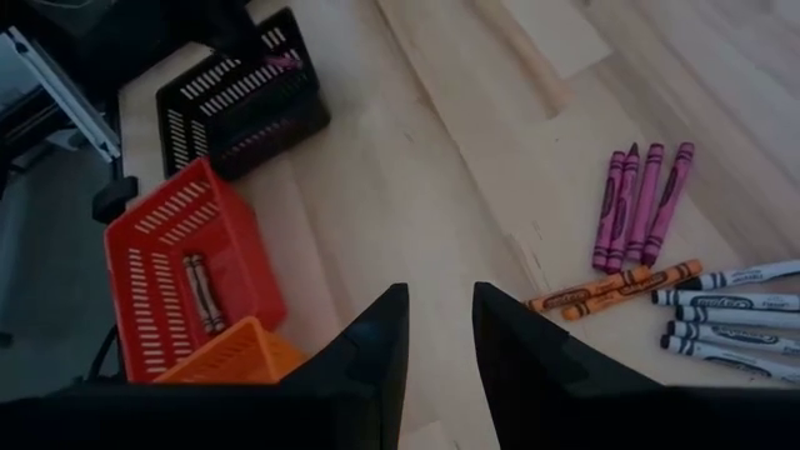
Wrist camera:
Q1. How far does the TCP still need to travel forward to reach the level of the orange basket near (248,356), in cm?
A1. ~14.2 cm

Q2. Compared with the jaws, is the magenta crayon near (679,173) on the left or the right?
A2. Right

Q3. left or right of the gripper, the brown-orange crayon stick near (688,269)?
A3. Right

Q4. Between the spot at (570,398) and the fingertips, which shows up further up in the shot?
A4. The fingertips

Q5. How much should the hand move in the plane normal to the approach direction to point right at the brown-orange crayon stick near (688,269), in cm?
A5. 15.7 cm right, 5.1 cm down

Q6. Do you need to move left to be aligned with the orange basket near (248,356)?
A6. Yes

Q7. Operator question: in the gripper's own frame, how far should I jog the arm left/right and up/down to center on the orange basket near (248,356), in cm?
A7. 12.0 cm left, 13.2 cm down

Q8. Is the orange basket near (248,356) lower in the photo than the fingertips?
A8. Yes

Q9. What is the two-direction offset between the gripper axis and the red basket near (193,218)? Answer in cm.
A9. 19.8 cm left, 6.4 cm down

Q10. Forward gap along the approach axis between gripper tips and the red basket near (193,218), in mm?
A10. ~247 mm

